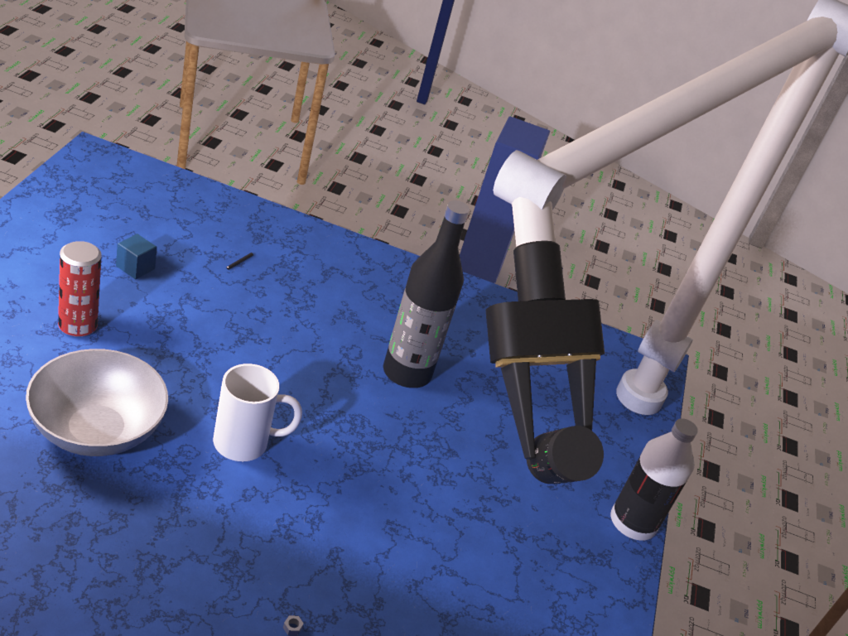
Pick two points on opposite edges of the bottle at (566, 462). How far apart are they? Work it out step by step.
Real span ≈ 5.3 cm
Opposite edges: (559, 429), (570, 481)
Span in the image = √((570 − 559)² + (481 − 429)²) = 53 px
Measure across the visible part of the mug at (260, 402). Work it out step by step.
Real span ≈ 12.1 cm
Opposite edges: (252, 460), (266, 369)
Span in the image = √((266 − 252)² + (460 − 369)²) = 92 px
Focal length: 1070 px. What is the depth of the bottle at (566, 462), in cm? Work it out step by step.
Depth = focal length × real span / span in the image = 1070 × 5.3 / 53 = 107.0 cm
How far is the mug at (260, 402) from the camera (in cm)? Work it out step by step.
Depth = focal length × real span / span in the image = 1070 × 12.1 / 92 = 140.7 cm
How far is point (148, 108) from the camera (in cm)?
356.6
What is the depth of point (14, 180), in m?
3.104
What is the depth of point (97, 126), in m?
3.417
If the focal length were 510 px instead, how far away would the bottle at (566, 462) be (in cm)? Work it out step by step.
Depth = focal length × real span / span in the image = 510 × 5.3 / 53 = 51.0 cm
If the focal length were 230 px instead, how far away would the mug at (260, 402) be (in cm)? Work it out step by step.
Depth = focal length × real span / span in the image = 230 × 12.1 / 92 = 30.2 cm
